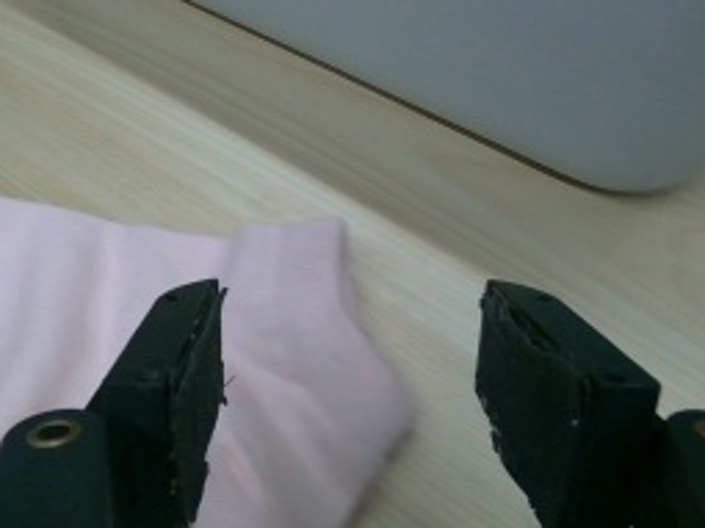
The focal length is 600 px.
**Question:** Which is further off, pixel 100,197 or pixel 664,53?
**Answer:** pixel 100,197

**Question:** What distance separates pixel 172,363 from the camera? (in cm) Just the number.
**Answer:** 7.2

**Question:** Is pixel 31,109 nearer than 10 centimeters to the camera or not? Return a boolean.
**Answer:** false

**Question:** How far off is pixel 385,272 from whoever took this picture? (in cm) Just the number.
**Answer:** 18.0

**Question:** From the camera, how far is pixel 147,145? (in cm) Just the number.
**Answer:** 20.8

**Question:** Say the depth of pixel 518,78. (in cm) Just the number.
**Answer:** 17.1

